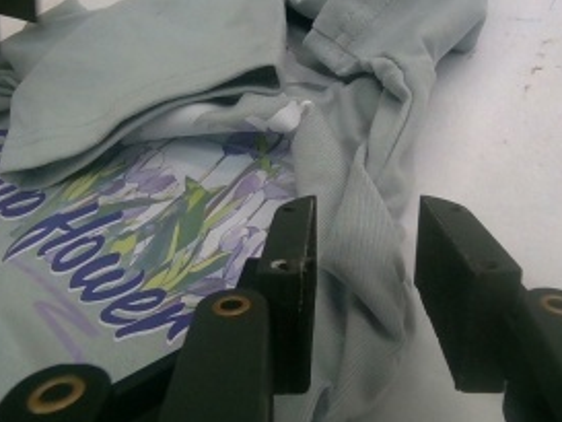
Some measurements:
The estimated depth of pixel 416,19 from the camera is 6.5 in.
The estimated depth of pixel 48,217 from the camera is 7.9 in.
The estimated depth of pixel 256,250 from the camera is 5.8 in.
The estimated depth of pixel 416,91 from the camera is 5.8 in.
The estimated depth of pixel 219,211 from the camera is 6.7 in.
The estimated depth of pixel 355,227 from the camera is 4.2 in.
